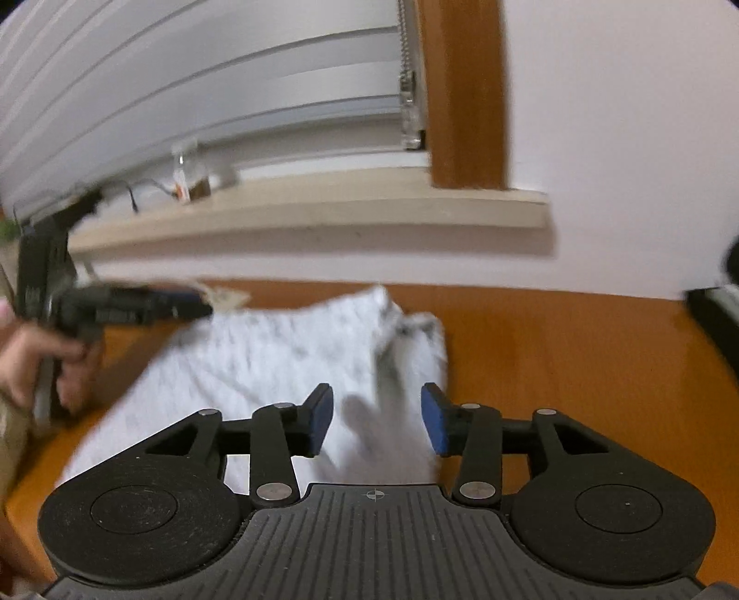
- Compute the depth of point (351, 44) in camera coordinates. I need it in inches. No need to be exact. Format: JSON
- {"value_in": 13}
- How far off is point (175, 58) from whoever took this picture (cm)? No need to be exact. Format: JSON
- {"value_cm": 34}
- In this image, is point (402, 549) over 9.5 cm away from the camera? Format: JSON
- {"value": false}
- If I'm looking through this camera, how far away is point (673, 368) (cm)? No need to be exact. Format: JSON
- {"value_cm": 24}
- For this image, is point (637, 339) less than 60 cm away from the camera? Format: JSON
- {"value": true}
